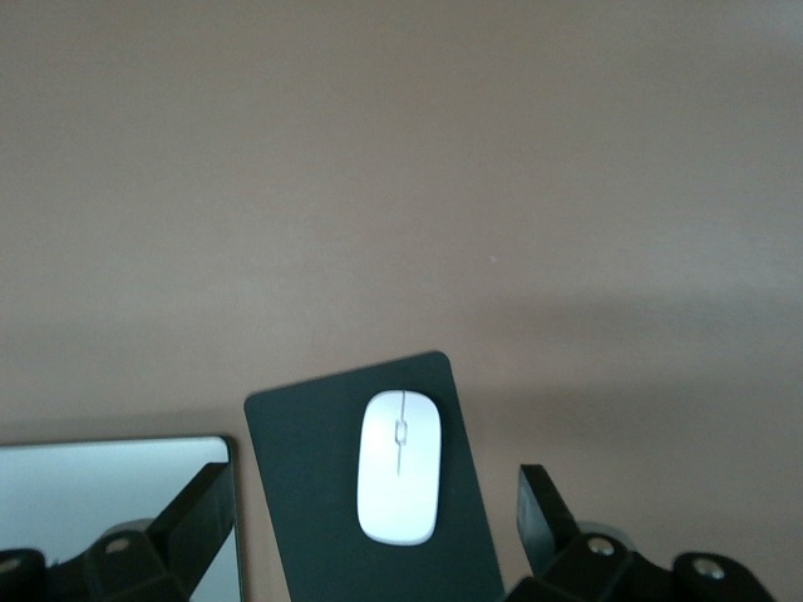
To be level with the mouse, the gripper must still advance eighteen centimetres.
